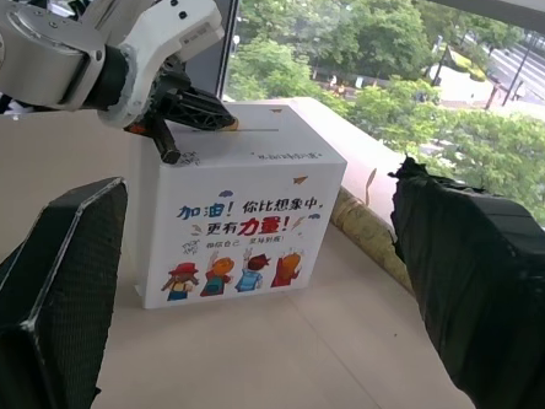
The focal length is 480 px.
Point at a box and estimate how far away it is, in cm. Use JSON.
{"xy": [226, 222], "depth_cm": 45.7}
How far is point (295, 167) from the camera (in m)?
0.456
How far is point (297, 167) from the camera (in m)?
0.457
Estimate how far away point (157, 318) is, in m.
0.436
